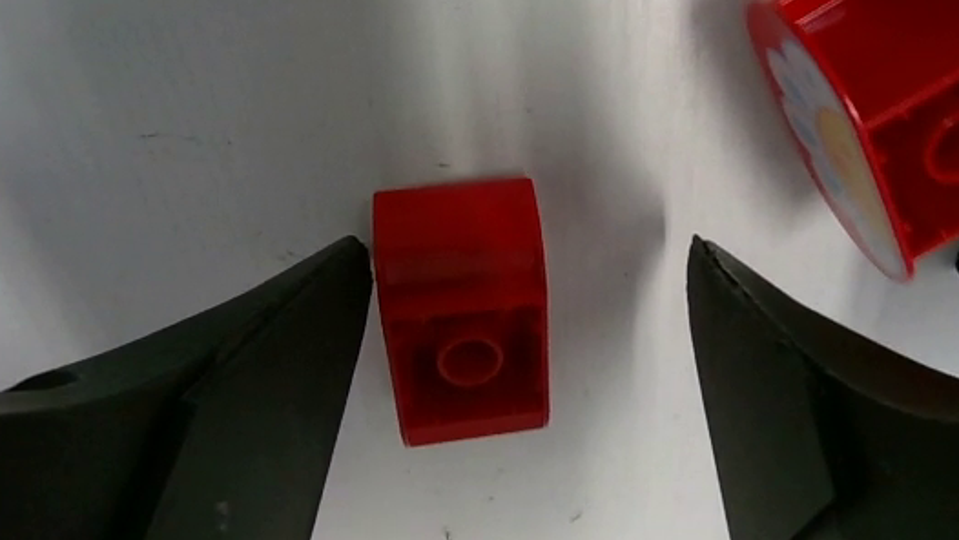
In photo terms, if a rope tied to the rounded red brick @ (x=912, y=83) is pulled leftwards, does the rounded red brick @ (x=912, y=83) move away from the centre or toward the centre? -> Toward the centre.
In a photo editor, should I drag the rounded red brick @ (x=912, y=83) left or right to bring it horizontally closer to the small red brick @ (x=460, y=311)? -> Left.
